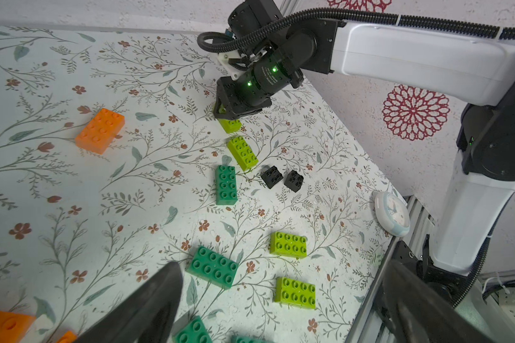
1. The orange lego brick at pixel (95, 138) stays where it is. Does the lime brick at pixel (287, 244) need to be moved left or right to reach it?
left
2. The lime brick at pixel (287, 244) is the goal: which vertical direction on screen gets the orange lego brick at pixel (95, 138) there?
down
